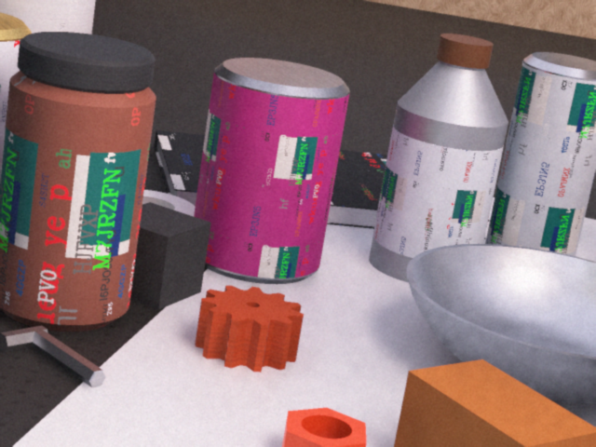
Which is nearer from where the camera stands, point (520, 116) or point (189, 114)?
point (520, 116)

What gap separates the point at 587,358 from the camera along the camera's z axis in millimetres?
614

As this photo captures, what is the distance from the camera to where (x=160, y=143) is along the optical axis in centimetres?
94.8

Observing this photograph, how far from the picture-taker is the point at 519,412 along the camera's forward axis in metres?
0.542

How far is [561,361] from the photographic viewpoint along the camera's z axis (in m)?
0.617

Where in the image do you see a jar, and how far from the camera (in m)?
(74, 179), 0.625 m

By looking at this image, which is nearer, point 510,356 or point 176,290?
point 510,356

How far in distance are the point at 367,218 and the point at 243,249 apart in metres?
0.156

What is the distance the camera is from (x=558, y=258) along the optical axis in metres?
0.755

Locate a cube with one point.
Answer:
(169, 256)

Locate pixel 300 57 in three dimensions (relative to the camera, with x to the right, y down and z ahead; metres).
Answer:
(0.002, -0.167, 1.404)

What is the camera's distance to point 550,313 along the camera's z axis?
2.442ft

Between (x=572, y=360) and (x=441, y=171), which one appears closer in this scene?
(x=572, y=360)

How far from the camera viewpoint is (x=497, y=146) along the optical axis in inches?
30.85

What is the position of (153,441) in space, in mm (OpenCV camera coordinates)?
(-58, 88, 561)

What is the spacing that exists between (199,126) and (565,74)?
0.374 meters

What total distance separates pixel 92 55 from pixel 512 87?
0.870 m

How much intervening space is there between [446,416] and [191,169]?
392 mm

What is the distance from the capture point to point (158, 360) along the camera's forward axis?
2.091 feet
